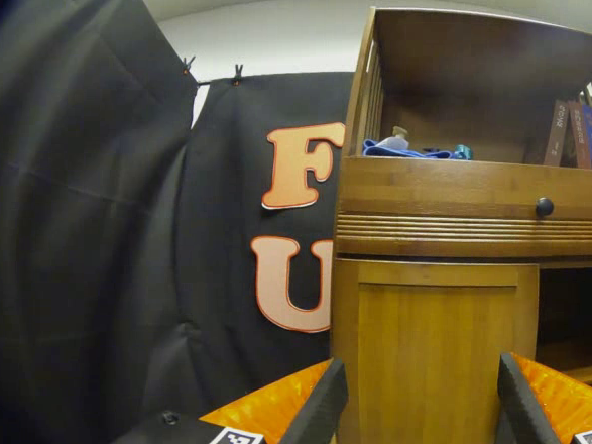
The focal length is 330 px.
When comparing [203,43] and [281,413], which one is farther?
[203,43]

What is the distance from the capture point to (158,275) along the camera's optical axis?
3.030ft

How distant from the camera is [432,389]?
1.224 ft

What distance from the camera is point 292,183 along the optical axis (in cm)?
99.7

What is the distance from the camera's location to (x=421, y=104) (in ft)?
2.677

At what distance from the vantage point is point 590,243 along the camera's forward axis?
0.296m

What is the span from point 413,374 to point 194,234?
0.843m

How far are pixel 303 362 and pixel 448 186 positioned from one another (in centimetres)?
78.7

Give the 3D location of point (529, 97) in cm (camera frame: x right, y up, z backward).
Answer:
(61.4, 40.9, -65.6)

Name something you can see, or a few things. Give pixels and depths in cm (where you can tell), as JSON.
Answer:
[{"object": "shoe cabinet", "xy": [483, 251], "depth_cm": 35.1}, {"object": "drawer knob", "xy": [544, 207], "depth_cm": 32.6}, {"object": "blue cloth", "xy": [422, 155]}]

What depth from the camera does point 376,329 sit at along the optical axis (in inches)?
15.90

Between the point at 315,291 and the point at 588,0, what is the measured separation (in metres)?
2.572

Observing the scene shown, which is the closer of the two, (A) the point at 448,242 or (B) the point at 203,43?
(A) the point at 448,242

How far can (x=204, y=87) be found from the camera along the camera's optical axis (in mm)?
1249

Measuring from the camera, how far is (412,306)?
390 mm

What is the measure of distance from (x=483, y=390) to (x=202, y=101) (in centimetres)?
138.1

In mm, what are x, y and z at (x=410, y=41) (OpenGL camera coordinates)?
(232, 492, -626)
